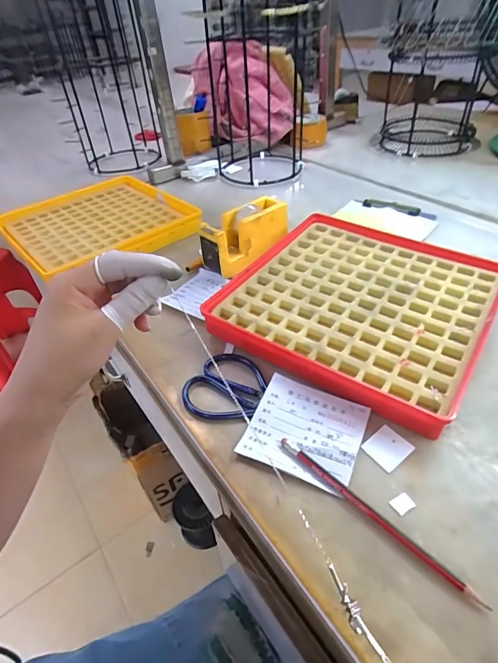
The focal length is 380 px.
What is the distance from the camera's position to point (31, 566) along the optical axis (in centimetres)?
78.3

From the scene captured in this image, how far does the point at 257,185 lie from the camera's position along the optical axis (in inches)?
29.94

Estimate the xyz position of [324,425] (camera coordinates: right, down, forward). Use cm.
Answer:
(6.7, 8.4, 34.3)

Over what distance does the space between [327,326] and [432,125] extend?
77.9 cm

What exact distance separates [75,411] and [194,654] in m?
0.700

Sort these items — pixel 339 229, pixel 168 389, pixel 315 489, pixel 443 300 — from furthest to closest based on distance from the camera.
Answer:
pixel 339 229 → pixel 443 300 → pixel 168 389 → pixel 315 489

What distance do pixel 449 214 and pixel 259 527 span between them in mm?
589

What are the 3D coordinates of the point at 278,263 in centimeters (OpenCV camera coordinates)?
(3.8, -8.9, 50.4)

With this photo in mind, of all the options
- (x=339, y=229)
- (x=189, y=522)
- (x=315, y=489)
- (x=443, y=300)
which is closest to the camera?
(x=315, y=489)

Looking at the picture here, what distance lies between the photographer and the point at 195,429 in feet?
1.166

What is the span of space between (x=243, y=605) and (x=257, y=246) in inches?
17.07

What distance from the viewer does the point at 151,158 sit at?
935 millimetres

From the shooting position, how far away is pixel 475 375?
0.378 metres

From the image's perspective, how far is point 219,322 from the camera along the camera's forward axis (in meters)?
0.417

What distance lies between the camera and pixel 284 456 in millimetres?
323

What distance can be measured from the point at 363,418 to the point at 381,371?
0.165 ft

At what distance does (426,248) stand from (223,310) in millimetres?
303

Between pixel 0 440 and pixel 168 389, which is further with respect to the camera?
pixel 168 389

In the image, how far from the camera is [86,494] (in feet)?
3.304

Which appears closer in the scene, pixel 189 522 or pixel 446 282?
pixel 446 282

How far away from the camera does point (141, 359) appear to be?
417mm

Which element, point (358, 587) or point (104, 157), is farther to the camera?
point (104, 157)

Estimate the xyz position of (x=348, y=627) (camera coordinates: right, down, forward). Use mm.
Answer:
(61, 182, 235)
